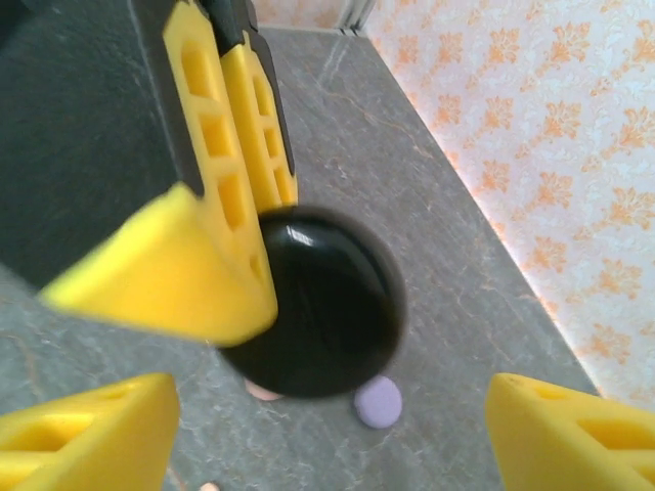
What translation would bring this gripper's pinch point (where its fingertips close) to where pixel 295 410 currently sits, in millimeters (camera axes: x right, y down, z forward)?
(-34, 121, 276)

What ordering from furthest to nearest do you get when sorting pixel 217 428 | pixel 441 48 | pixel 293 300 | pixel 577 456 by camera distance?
1. pixel 441 48
2. pixel 217 428
3. pixel 293 300
4. pixel 577 456

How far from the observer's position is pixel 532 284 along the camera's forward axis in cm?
59.6

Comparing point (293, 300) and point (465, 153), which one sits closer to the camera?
point (293, 300)

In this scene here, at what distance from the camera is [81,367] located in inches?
12.56

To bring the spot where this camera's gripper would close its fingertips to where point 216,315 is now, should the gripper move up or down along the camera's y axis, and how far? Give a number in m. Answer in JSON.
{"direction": "up", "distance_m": 0.021}

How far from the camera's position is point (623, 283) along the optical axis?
20.21 inches

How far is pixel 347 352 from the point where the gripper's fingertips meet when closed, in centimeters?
1.1

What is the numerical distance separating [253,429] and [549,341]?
16.64 inches

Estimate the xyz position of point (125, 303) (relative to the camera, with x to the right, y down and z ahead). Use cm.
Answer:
(-3.6, 1.1, 7.0)

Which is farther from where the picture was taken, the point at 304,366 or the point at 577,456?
the point at 304,366

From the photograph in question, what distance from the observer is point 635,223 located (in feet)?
1.612

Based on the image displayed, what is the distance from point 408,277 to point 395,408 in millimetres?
168

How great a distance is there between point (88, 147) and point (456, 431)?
0.457 metres

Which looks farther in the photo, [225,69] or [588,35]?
[588,35]

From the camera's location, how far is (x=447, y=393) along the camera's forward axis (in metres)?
0.443

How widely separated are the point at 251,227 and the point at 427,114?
2.278 ft

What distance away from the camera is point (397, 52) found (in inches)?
29.16

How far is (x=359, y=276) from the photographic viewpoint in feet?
0.286

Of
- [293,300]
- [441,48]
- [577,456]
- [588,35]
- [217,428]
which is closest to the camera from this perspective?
[577,456]

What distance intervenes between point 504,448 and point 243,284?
0.066 meters

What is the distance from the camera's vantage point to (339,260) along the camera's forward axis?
0.086 meters

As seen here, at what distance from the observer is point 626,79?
0.470 metres

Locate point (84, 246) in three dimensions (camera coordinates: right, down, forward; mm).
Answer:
(-40, 1, 65)

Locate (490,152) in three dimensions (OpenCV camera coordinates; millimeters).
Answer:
(251, -141, 628)

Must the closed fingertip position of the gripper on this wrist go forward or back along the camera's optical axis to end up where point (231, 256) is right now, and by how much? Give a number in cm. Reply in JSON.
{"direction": "back", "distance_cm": 2.4}

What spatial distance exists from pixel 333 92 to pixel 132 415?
2.033 feet
